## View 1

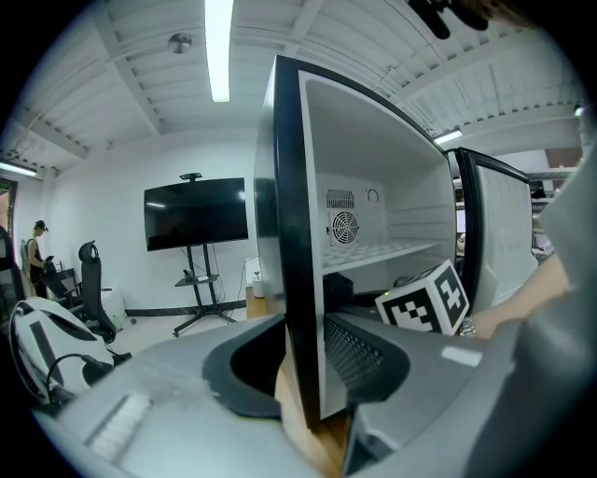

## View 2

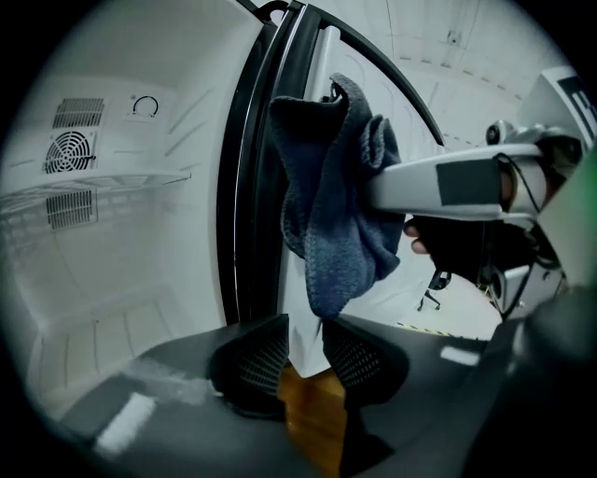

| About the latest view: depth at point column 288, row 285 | 4.8 in |
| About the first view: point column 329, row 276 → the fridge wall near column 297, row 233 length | 8.2 in |
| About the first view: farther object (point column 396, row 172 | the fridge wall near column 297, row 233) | point column 396, row 172 |
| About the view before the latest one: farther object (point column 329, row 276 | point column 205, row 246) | point column 205, row 246 |
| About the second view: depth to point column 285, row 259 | 4.7 in |
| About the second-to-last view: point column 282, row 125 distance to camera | 3.3 in |
